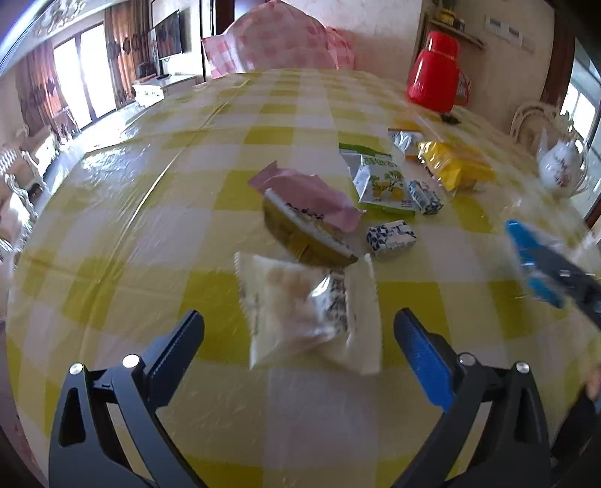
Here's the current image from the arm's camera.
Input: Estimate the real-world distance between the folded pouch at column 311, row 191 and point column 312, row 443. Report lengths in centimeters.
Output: 15.5 centimeters
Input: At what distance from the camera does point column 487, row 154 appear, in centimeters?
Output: 33.0 centimeters
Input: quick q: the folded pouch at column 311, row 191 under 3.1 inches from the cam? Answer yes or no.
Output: no
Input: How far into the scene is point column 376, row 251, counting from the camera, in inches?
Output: 5.9 inches
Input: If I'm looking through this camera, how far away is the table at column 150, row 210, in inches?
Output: 6.8 inches
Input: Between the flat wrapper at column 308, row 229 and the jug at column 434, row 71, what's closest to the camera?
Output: the flat wrapper
